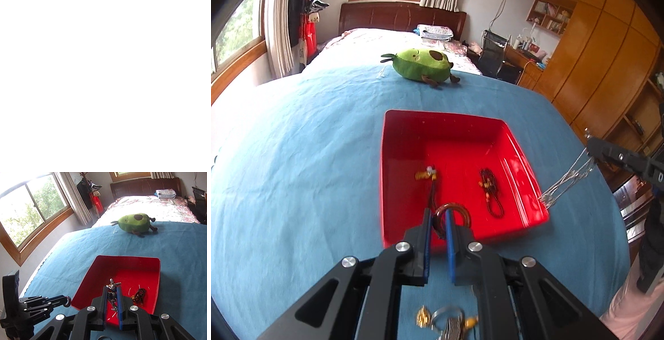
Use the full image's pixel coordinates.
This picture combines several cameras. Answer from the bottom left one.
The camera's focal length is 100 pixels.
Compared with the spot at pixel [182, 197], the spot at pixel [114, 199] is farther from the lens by ninety-five centimetres.
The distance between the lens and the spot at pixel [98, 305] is nine centimetres.
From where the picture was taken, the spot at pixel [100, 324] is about six centimetres away.
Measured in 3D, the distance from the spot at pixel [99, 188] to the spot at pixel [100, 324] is two hundred fifty-six centimetres.
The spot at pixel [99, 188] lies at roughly two hundred one centimetres from the camera.
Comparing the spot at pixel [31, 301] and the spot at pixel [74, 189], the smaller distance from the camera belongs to the spot at pixel [31, 301].
